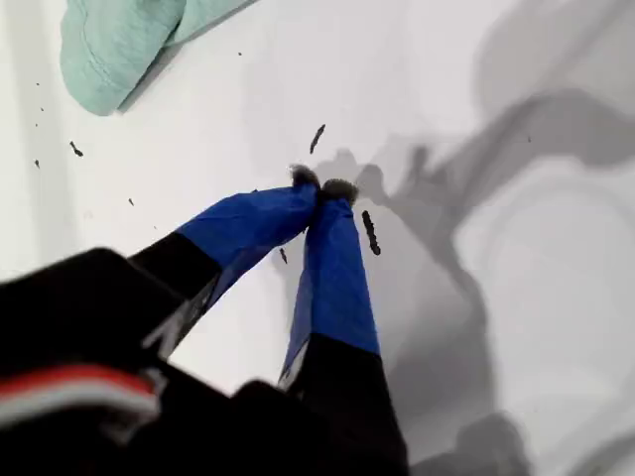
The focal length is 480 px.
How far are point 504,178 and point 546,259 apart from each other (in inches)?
0.86

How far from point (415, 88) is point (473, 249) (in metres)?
0.04

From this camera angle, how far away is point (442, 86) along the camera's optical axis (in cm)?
11.9

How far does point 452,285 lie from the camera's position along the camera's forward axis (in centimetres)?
12.9

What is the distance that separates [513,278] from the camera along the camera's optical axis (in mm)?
120

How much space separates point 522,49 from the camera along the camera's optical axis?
109 millimetres

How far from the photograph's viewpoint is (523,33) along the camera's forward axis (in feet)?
0.35

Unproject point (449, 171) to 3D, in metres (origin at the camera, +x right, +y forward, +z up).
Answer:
(0.034, 0.123, 0.017)

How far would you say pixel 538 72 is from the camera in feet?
0.36

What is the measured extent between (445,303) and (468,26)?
0.226ft

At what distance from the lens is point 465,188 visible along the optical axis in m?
0.12

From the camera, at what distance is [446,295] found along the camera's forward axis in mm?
130

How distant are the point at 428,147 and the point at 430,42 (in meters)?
0.03

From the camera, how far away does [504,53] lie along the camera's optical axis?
0.11m

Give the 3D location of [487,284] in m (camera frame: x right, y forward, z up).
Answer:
(0.044, 0.124, -0.012)

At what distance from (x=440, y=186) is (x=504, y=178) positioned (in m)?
0.01

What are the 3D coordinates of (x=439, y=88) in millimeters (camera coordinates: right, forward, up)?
(30, 119, 36)

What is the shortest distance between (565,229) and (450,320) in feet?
0.12
